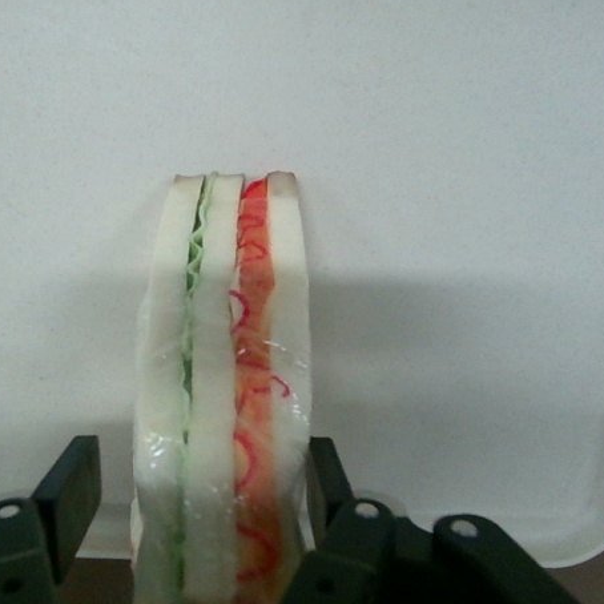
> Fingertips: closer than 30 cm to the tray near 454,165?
yes
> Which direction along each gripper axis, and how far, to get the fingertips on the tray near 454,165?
right 9.3 cm, up 9.4 cm and forward 5.0 cm
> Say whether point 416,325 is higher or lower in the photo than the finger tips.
higher
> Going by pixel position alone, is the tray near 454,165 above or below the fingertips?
above
